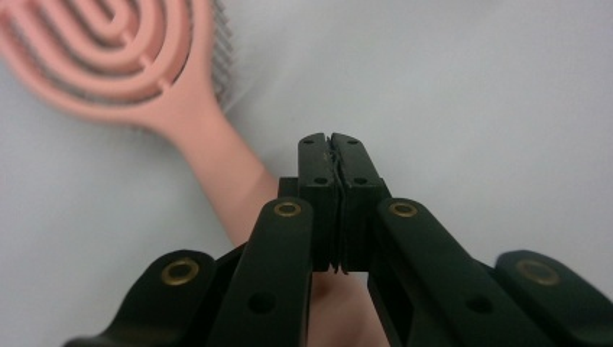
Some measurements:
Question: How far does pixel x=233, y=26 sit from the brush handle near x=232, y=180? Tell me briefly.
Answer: ~0.077 m

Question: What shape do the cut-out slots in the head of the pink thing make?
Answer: Curved, nested loops

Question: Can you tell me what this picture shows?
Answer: A black two-fingered gripper is over the handle of a pink hairbrush lying on a plain pale surface.

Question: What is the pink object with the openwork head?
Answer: A hairbrush

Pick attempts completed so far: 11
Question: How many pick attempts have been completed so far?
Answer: So far, 11 pick attempts have been completed.

